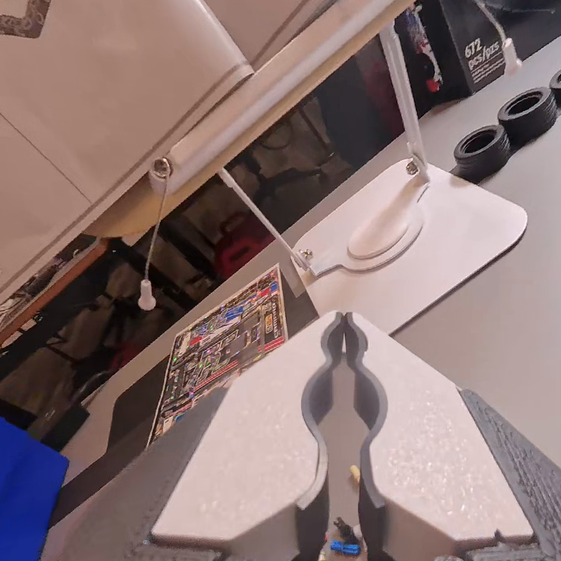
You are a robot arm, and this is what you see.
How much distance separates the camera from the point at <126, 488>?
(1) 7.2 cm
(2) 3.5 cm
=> 1
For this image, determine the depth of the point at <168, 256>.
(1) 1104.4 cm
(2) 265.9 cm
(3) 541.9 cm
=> 2
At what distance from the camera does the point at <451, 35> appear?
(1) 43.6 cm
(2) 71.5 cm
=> 1
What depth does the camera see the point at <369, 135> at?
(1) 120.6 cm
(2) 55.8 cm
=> 2
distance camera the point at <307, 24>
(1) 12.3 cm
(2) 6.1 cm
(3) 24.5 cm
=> 3
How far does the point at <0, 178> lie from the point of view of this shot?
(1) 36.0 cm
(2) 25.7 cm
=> 2
